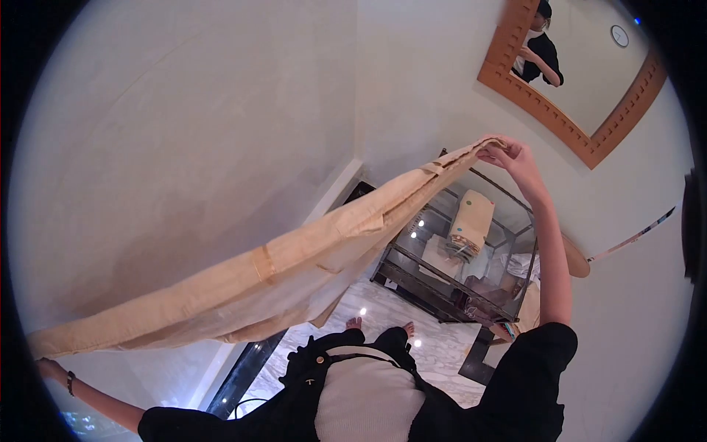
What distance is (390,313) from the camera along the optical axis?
1.423 meters

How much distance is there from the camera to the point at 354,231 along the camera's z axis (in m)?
0.325

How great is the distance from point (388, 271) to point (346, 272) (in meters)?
0.443

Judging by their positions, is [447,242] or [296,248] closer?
[296,248]

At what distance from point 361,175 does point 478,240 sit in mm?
938

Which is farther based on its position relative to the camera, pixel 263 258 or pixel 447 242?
pixel 447 242

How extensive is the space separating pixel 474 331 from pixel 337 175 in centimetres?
147.8

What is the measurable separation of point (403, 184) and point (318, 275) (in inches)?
13.02

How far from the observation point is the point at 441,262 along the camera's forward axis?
3.465 ft

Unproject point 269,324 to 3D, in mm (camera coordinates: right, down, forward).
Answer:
(-328, 387, 783)

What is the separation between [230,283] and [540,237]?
495mm

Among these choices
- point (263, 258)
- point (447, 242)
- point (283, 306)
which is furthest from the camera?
point (447, 242)

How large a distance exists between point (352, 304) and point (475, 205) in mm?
993

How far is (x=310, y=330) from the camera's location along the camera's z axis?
1.345 metres

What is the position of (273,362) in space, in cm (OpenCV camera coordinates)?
(-55.0, 94.4, 127.6)

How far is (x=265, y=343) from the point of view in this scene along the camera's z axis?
132.2cm

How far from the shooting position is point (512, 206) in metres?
1.015

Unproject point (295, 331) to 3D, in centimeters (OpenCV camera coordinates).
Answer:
(-37.7, 69.8, 134.2)

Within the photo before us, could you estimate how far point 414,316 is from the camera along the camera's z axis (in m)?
1.393

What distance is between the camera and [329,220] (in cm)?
34.1

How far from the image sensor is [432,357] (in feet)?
4.217

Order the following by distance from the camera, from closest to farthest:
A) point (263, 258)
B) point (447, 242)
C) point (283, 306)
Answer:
1. point (263, 258)
2. point (283, 306)
3. point (447, 242)
